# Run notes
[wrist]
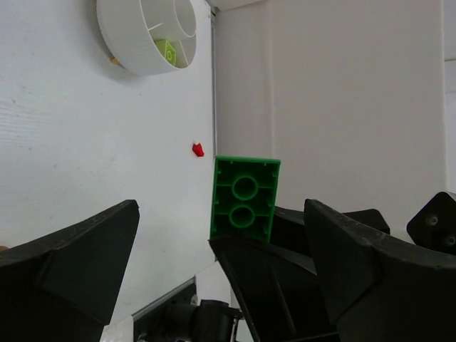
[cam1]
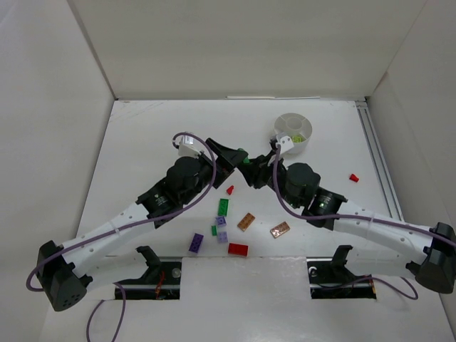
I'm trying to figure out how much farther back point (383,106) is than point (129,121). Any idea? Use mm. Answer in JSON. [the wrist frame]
{"result_mm": 218}

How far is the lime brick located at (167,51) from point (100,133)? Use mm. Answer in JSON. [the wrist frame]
{"result_mm": 164}

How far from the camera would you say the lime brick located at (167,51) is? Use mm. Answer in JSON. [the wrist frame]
{"result_mm": 432}

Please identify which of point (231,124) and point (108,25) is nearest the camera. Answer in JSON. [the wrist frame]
{"result": "point (108,25)"}

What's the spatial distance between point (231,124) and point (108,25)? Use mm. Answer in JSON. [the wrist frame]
{"result_mm": 480}

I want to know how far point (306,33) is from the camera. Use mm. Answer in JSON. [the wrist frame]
{"result_mm": 750}

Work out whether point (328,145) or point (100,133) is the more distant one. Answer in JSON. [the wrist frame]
{"result": "point (328,145)"}

